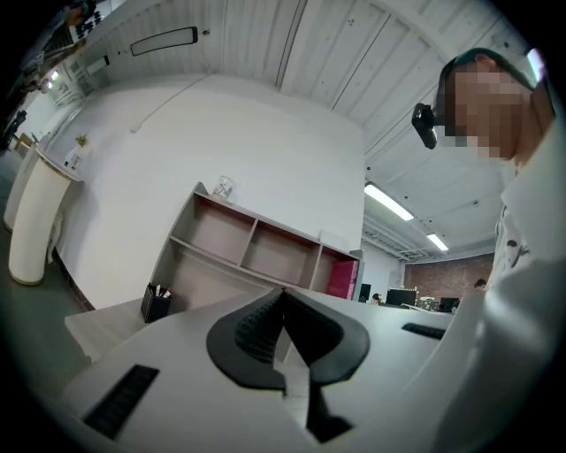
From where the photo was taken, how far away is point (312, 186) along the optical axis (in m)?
0.795

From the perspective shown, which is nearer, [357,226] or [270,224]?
[270,224]

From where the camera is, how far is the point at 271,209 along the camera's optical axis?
0.691m

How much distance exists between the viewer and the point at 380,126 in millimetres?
1151

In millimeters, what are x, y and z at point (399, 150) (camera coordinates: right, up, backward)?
(1538, 985, -1299)

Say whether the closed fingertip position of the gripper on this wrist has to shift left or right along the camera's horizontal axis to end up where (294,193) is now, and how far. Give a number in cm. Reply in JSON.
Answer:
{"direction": "right", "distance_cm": 5.4}

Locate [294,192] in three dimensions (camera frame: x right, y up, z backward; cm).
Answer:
(6.7, 18.7, -75.1)

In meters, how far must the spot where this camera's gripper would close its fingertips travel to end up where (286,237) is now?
0.543

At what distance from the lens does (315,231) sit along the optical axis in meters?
0.721

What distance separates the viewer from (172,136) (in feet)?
2.116

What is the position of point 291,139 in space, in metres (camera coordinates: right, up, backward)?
(0.059, 0.618, -0.865)

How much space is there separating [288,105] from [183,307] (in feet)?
5.464

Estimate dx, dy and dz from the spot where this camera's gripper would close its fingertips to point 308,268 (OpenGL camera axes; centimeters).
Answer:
(10.9, -15.0, -49.0)

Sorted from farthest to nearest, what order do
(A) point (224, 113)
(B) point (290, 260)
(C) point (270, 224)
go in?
1. (A) point (224, 113)
2. (B) point (290, 260)
3. (C) point (270, 224)

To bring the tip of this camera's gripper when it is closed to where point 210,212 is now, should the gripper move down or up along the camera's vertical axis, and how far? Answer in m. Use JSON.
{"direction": "up", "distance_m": 0.114}

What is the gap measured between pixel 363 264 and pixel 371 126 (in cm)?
166.5

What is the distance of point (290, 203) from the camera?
727 mm

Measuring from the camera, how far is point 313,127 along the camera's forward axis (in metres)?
0.977

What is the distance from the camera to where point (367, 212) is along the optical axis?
2.735 metres

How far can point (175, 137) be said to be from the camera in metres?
0.649

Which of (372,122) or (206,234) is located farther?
(372,122)

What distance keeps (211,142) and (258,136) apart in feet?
1.013

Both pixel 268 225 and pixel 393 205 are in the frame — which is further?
pixel 393 205

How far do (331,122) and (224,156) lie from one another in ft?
3.575

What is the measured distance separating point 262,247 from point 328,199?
497 mm

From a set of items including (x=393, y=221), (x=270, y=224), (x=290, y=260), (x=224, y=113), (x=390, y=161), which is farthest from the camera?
(x=393, y=221)

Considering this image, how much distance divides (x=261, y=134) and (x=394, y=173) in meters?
2.062
